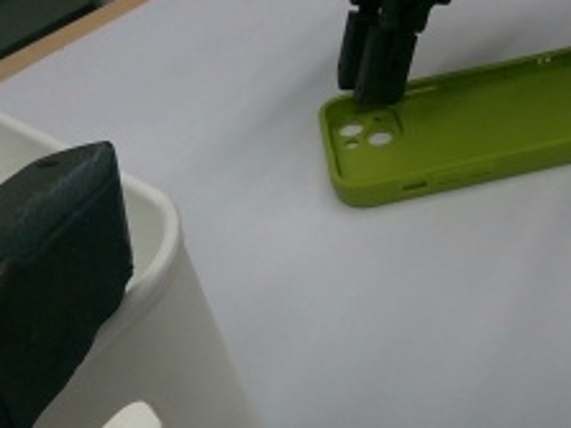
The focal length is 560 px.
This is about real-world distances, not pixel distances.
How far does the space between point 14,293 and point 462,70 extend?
0.868ft

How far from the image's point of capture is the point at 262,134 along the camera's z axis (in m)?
0.30

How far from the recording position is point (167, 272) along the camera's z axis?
0.343 ft

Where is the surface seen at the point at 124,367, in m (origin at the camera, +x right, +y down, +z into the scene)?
(-0.028, 0.027, 0.103)

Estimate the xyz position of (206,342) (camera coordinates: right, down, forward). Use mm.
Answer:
(-17, 28, 128)

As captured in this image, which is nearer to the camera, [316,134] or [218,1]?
[316,134]

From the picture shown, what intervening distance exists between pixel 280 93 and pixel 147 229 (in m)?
0.23

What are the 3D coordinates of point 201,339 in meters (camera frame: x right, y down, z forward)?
(-0.018, 0.027, 0.125)

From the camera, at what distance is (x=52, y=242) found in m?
0.07

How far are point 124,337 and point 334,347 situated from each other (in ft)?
0.38

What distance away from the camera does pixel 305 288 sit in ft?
0.72

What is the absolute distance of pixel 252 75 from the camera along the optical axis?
35.5 centimetres

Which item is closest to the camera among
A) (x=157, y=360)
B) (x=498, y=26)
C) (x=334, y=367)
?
(x=157, y=360)

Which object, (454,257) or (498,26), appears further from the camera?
(498,26)

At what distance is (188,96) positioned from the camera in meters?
0.35

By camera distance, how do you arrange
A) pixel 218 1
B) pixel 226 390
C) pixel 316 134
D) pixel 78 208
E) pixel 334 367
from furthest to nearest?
pixel 218 1 → pixel 316 134 → pixel 334 367 → pixel 226 390 → pixel 78 208

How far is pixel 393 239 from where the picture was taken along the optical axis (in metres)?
0.23

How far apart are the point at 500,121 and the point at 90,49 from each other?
322mm

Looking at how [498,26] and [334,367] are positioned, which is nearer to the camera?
[334,367]

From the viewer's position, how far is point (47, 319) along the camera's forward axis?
2.86 inches

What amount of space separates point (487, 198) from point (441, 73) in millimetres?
110

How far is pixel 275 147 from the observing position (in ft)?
0.96

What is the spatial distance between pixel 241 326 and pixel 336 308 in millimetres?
36
